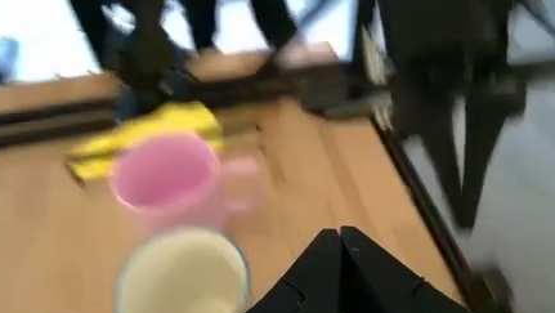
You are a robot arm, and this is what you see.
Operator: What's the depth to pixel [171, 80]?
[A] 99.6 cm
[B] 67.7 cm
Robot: [B]
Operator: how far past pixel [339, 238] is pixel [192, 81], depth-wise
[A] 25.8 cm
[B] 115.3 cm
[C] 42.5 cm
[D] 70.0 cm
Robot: [D]
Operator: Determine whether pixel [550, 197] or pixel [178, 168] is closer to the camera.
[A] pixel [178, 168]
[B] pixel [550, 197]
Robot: [A]
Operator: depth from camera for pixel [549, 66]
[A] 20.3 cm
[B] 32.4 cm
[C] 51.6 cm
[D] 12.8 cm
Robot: [A]
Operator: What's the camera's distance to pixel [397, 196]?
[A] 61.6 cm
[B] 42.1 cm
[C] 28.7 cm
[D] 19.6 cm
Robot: [A]
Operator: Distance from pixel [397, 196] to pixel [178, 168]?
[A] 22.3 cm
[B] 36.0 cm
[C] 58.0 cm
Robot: [B]
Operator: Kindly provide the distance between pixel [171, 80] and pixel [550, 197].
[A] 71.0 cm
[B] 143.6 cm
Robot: [B]
